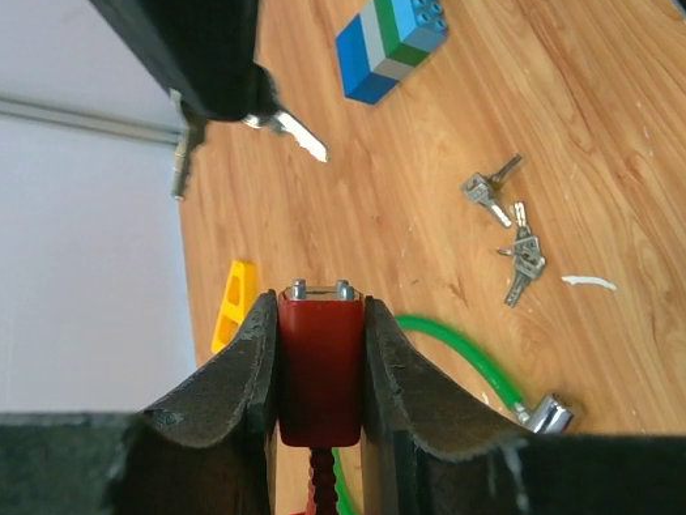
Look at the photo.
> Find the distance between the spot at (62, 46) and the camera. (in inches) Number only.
31.2
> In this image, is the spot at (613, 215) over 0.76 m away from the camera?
No.
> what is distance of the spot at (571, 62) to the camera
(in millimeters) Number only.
340
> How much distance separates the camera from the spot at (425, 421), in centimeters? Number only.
7.6
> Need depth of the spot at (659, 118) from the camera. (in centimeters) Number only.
29.5
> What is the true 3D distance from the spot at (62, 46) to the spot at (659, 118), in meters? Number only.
0.791
